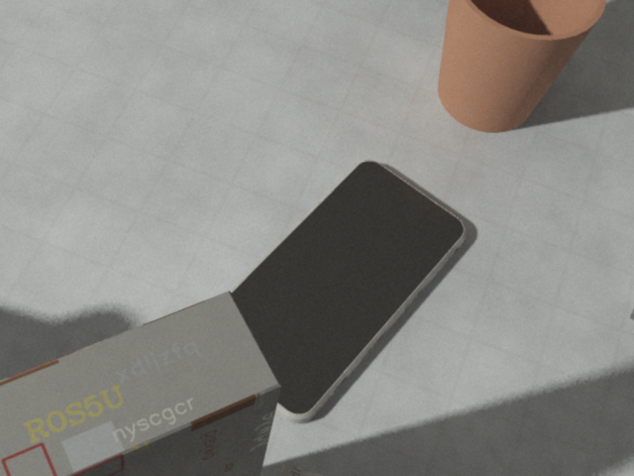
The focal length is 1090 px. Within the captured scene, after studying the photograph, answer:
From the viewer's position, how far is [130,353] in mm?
328

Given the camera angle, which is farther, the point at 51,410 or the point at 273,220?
the point at 273,220

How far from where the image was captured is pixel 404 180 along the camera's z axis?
1.926 feet

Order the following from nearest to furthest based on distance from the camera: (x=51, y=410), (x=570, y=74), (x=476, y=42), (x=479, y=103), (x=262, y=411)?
(x=51, y=410) → (x=262, y=411) → (x=476, y=42) → (x=479, y=103) → (x=570, y=74)

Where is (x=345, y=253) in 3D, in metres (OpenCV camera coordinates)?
(0.014, 0.008, 0.557)

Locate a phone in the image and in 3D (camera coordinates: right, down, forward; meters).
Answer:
[343, 281], at (0.013, 0.022, 0.549)

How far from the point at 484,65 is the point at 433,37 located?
0.09 m

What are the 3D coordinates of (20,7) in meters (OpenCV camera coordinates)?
(-0.171, -0.133, 0.628)

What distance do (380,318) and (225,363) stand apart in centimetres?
21.8

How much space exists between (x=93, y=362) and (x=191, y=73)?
32.1 centimetres

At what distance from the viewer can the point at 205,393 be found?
0.32 m

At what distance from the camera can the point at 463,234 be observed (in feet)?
1.88

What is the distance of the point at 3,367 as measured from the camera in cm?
51.0

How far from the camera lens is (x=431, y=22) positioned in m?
0.66

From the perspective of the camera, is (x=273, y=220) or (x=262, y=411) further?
(x=273, y=220)

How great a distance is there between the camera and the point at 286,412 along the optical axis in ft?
1.67

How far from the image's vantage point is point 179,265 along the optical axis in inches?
21.69

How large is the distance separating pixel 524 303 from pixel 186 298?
0.17 m
